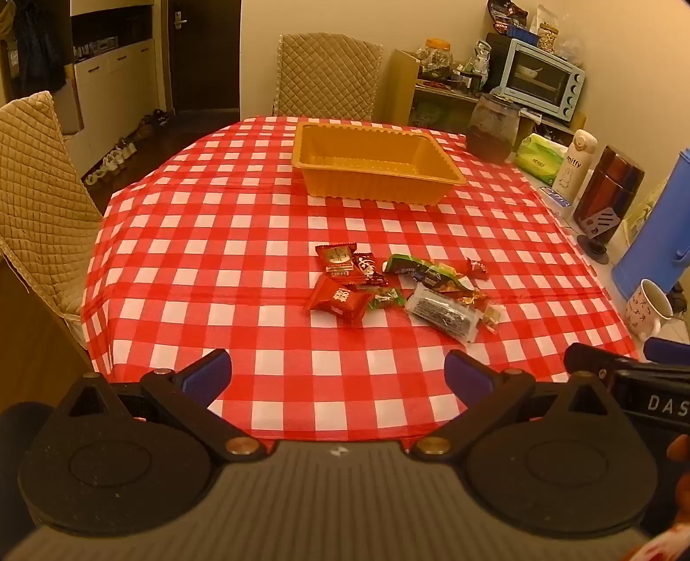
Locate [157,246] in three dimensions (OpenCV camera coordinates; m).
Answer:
(-0.259, -0.047, 0.400)

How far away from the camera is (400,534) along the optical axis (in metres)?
0.038

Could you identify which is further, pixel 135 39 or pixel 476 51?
pixel 135 39

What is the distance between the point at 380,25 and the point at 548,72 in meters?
0.826

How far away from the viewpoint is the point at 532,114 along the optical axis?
116.0 centimetres

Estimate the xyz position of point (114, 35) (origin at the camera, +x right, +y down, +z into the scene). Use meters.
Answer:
(-1.927, -2.043, 1.608)

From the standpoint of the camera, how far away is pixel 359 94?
124.3cm

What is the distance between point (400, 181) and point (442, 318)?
0.235 m

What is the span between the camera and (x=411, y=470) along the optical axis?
5.3 cm

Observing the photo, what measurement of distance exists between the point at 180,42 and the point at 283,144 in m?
2.953

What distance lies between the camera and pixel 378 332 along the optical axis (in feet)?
1.148

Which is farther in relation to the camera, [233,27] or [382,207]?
[233,27]

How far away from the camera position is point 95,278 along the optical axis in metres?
0.384

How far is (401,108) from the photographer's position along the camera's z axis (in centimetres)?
124.3

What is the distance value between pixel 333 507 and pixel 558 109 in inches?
69.43

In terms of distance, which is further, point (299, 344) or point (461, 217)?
point (461, 217)

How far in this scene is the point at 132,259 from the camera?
0.377 meters
